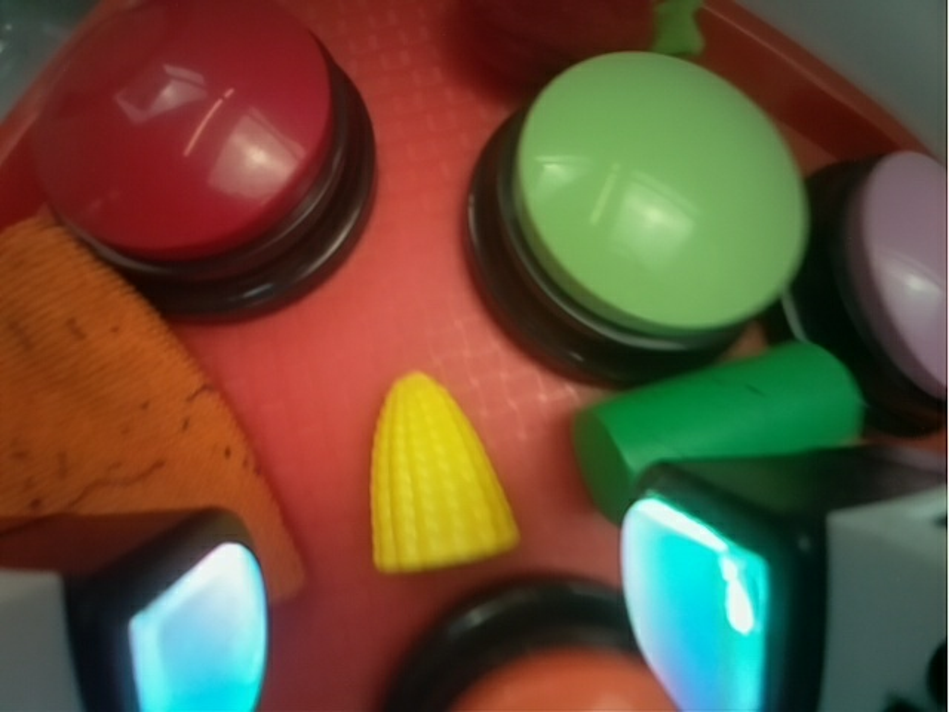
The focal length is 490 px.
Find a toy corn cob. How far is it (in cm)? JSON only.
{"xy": [439, 503], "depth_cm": 9.7}
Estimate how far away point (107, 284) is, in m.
0.105
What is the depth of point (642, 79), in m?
0.109
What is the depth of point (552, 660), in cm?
9.1
